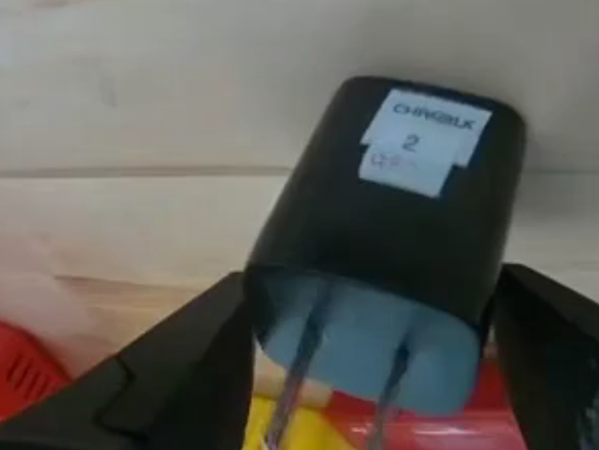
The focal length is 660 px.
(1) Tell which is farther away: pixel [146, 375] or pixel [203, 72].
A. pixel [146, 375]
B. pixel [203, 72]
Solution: B.
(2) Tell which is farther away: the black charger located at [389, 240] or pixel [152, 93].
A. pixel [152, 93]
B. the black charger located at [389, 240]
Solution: A.
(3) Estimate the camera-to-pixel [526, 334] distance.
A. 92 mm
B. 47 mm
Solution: A.
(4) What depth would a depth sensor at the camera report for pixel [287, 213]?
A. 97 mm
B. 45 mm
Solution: A.
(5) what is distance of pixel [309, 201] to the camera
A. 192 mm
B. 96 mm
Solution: B.
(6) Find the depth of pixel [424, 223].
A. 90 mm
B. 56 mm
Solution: A.
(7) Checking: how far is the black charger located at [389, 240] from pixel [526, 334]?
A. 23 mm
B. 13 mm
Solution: A.
